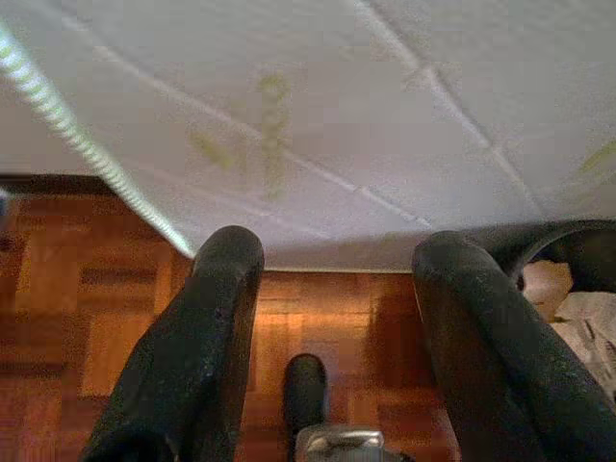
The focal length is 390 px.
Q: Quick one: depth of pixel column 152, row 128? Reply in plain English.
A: Relative to the camera, pixel column 152, row 128 sits at a depth of 23.5 centimetres.
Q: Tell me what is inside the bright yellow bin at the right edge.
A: The bin at the right edge is black, not yellow, and it holds what looks like crumpled brown paper.
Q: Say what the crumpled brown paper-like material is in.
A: The crumpled brown material is in the round black bin.
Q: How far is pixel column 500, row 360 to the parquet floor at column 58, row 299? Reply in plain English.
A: The actual distance between pixel column 500, row 360 and the parquet floor at column 58, row 299 is close to 73.8 centimetres.
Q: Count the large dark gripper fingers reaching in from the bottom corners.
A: There are two large dark gripper fingers.
